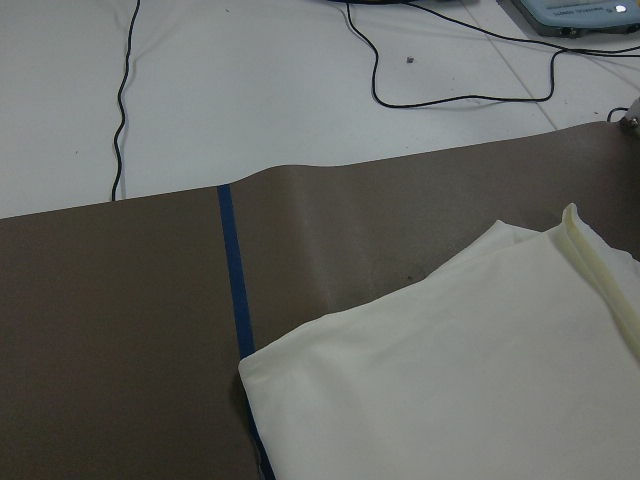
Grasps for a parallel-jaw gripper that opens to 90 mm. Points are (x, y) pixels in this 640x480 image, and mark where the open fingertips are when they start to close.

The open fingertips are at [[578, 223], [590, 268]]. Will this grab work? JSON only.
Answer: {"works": false, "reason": "too_narrow"}

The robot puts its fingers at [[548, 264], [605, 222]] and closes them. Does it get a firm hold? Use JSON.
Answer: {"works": true}

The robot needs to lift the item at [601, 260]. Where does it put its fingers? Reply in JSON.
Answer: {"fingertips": [[563, 258], [604, 232]]}

